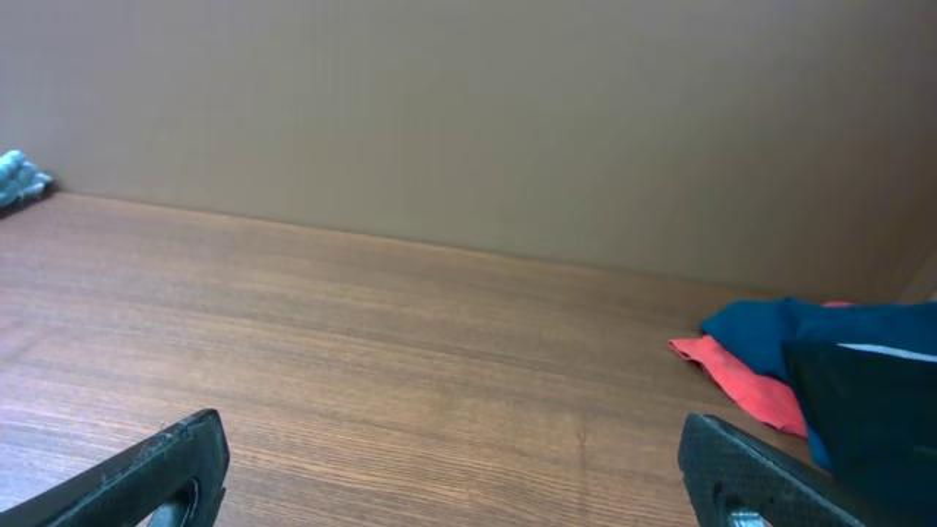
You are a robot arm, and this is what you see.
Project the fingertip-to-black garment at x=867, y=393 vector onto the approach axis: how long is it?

Close to 8.3 in.

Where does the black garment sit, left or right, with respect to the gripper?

Right, that's it.

